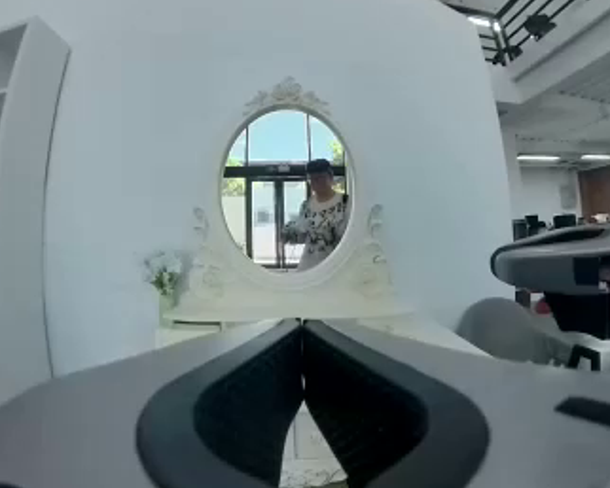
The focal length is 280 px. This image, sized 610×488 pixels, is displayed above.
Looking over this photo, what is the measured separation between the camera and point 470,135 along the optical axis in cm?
102.1

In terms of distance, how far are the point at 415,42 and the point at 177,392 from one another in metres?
1.359

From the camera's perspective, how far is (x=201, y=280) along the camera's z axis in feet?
3.036

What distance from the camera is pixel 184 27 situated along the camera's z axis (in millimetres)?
888

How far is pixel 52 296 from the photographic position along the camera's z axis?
0.933m

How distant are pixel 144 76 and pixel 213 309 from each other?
91.1 cm

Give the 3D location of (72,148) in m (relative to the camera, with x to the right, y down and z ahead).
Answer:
(-0.914, -0.333, 0.894)

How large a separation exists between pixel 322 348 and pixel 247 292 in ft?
2.866

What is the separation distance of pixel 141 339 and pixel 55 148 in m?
0.822

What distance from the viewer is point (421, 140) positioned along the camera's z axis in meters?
0.991

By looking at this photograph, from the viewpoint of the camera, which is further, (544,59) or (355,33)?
(544,59)

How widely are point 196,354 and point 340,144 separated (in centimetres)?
97.9

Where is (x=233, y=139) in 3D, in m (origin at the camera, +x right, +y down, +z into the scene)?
(-0.243, -0.350, 0.905)

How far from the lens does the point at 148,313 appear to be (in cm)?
97.0

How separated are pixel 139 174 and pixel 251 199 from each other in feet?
1.401

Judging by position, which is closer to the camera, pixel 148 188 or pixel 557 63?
pixel 148 188

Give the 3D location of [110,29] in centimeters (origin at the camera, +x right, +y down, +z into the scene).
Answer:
(-84.8, -87.7, 85.7)

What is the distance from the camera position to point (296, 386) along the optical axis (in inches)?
4.43

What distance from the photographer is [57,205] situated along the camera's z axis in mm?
906

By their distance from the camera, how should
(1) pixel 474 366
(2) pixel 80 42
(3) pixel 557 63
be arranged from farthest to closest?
1. (3) pixel 557 63
2. (2) pixel 80 42
3. (1) pixel 474 366

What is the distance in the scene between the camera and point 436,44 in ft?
3.229

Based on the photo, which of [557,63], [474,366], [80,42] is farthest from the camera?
[557,63]
